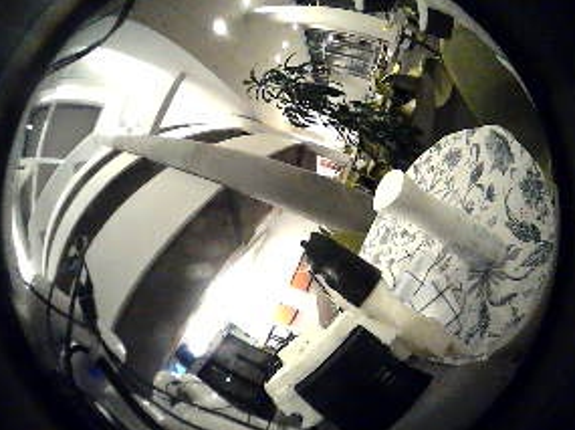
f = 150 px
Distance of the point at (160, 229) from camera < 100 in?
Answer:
Yes
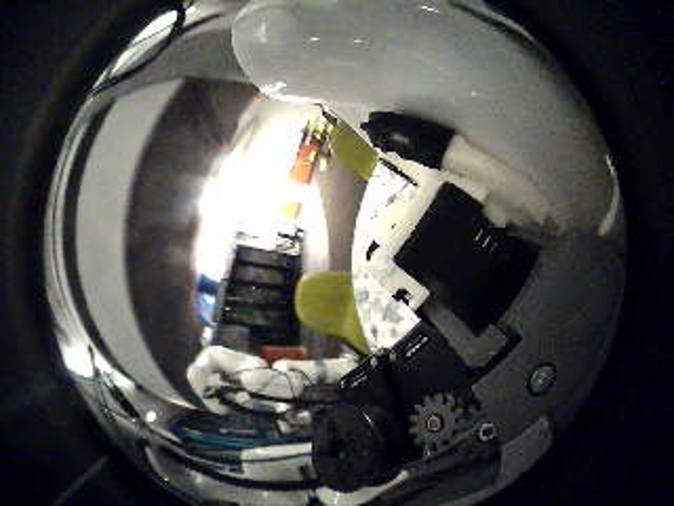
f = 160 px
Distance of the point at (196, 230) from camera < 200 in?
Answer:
Yes
